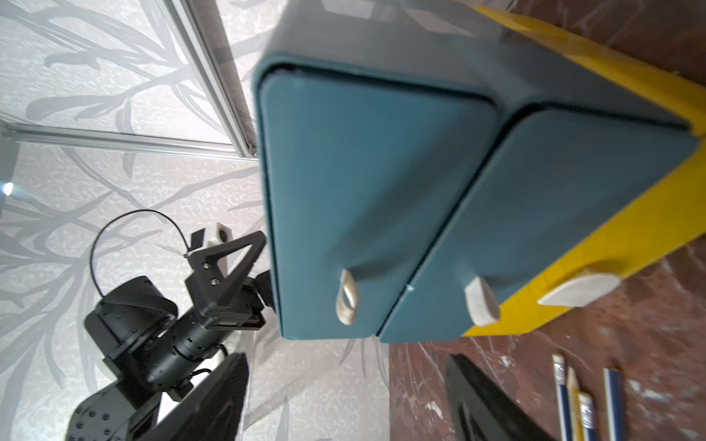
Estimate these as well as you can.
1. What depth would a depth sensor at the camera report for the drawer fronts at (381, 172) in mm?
86 mm
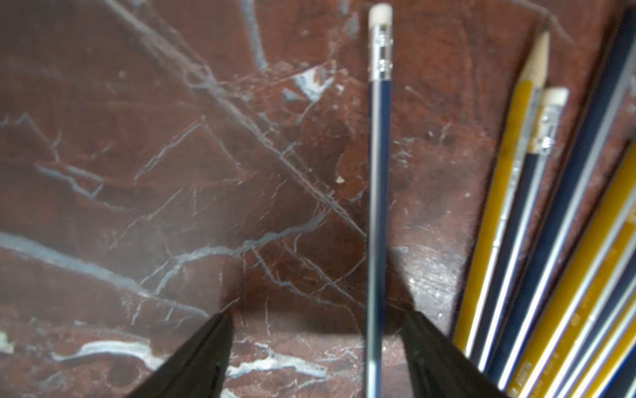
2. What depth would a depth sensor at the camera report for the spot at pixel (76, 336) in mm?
100 mm
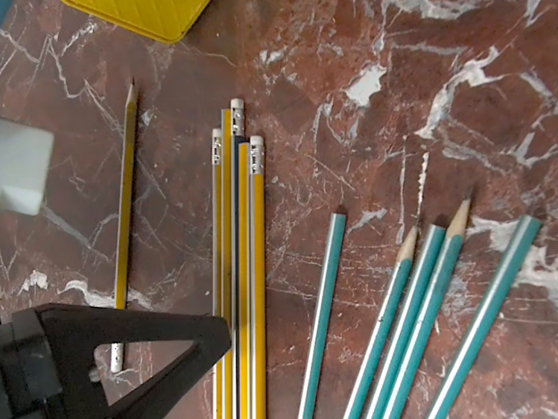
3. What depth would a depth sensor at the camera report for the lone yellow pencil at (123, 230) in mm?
351 mm
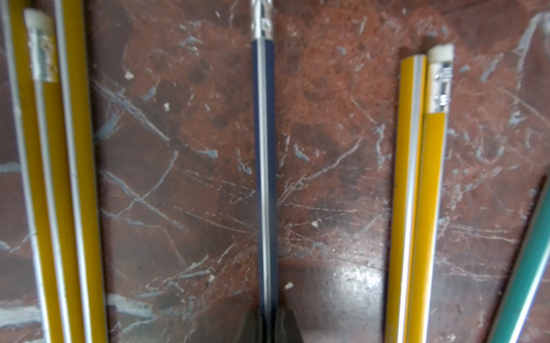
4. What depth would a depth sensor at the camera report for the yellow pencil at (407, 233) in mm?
86 mm
